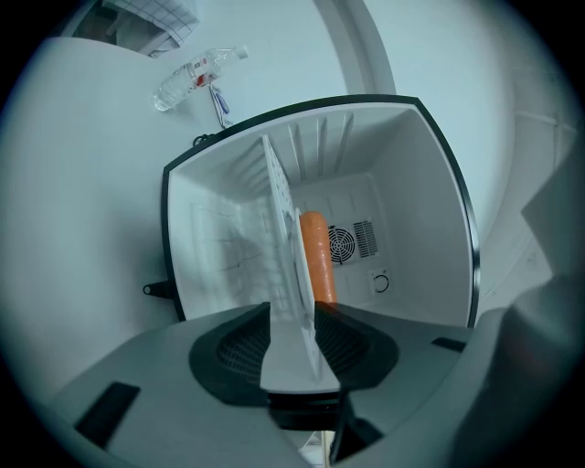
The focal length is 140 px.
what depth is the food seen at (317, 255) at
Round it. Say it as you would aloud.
seventeen centimetres
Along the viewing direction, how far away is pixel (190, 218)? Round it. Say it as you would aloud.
twenty centimetres
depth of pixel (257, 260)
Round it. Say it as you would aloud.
thirty-five centimetres
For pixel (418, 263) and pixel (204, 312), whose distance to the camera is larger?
pixel (418, 263)
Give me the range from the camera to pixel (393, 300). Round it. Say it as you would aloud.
twenty-nine centimetres
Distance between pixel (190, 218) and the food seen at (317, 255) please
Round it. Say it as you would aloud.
twenty-one centimetres
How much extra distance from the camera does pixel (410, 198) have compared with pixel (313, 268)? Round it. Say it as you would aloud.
four centimetres
